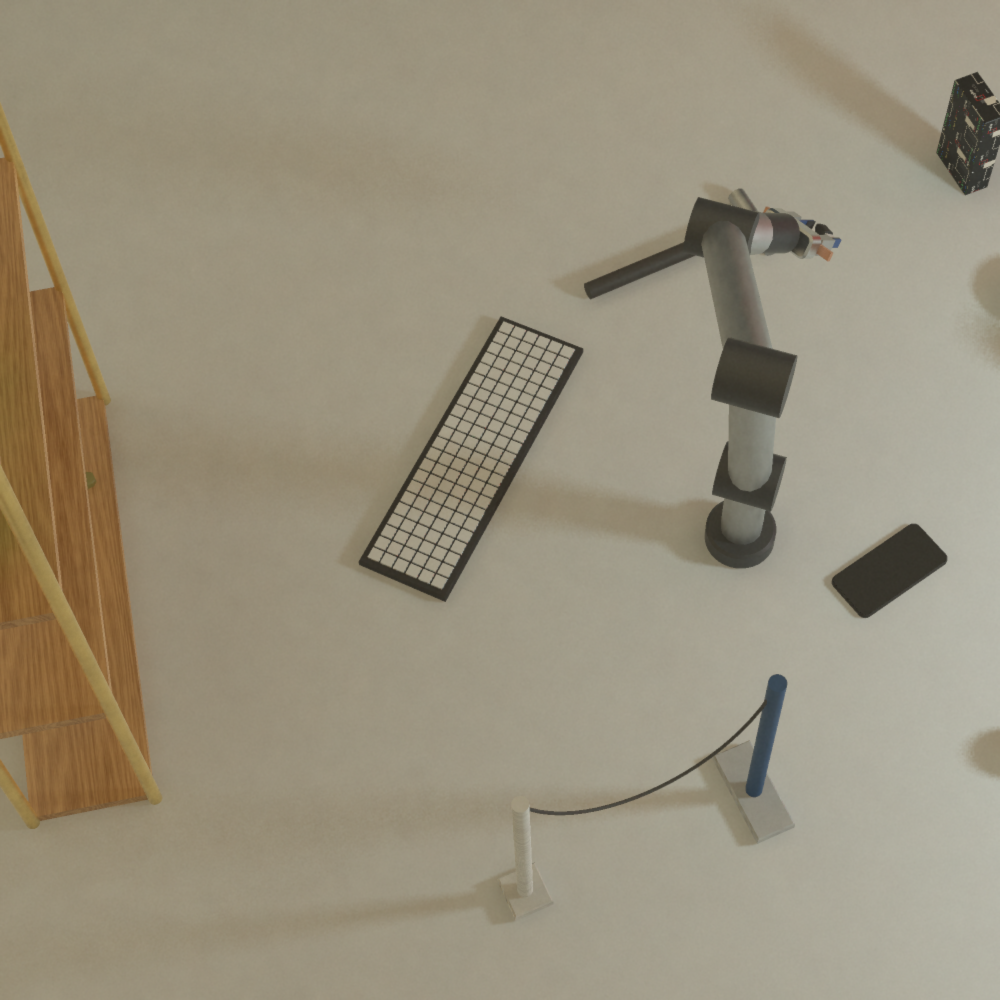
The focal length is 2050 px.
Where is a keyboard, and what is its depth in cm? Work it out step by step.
Location: (471, 459)
Edges: (431, 435), (512, 479)
Size in the image = sqrt((512 - 431)^2 + (479 - 435)^2) = 92 px
Physical size: about 13.0 cm
Depth = focal length * physical size / size in the image = 2050 * 13.0 / 92 = 289.7 cm
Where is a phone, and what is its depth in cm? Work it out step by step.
Location: (889, 570)
Edges: (874, 548), (904, 592)
Size in the image = sqrt((904 - 874)^2 + (592 - 548)^2) = 53 px
Physical size: about 7.3 cm
Depth = focal length * physical size / size in the image = 2050 * 7.3 / 53 = 282.4 cm
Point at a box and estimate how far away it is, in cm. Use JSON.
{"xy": [970, 133], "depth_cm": 292.4}
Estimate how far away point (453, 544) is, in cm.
274.2
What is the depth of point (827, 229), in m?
2.701
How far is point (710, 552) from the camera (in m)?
2.736
